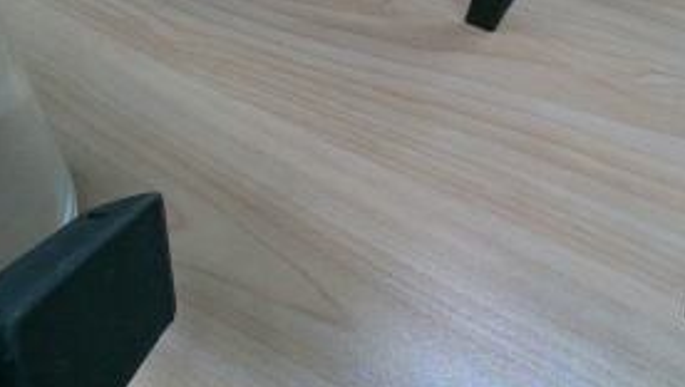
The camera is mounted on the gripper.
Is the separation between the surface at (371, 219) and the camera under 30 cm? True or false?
true
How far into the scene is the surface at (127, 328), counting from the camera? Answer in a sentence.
In this image, the depth of the surface at (127, 328) is roughly 7.2 cm.
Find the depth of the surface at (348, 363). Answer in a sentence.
From where the picture was taken, the surface at (348, 363) is about 10.8 cm away.
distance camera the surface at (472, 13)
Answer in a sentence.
Seen from the camera, the surface at (472, 13) lies at a depth of 19.0 cm.
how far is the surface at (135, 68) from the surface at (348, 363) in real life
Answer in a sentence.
The 3D distance between the surface at (348, 363) and the surface at (135, 68) comes to 10.6 cm.
